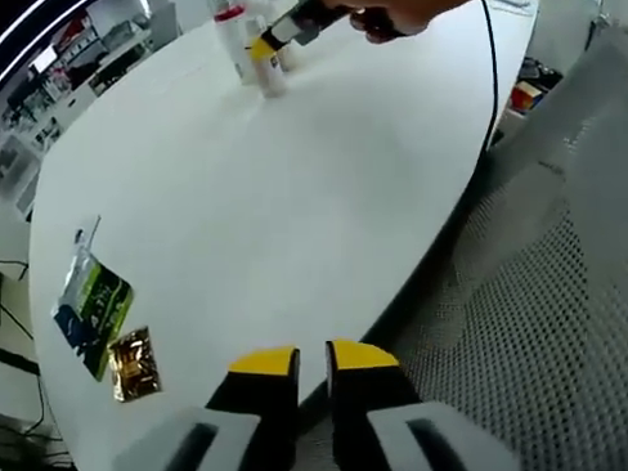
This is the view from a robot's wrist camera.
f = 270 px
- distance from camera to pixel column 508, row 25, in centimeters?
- approximately 39.4 centimeters
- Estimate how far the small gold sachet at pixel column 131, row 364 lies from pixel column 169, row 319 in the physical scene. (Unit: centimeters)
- approximately 6.4 centimeters
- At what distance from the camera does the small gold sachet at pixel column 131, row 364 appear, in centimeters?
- approximately 18.6 centimeters
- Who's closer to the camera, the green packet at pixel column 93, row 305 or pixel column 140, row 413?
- pixel column 140, row 413
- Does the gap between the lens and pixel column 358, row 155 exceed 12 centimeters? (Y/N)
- Y
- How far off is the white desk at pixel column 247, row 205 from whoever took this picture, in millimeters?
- approximately 246 millimeters
